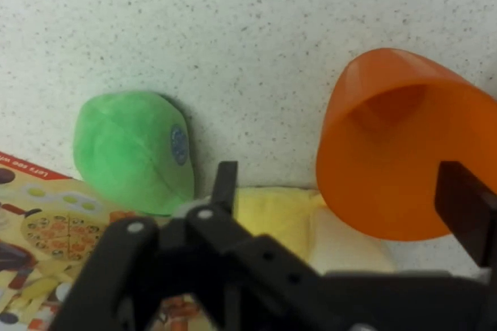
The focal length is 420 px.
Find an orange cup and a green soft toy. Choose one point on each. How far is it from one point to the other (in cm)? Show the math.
Orange cup: at (411, 119), depth ≈ 21.6 cm
Green soft toy: at (131, 131), depth ≈ 21.0 cm
Offset in the image plane ≈ 14.3 cm
Depth offset = 21.6 - 21.0 = 0.6 cm
Total distance = √(offset in the image plane² + depth offset²) = √(14.3² + 0.6²) = 14.3 cm
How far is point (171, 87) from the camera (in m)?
0.249
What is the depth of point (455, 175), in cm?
14.8
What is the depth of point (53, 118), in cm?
26.9
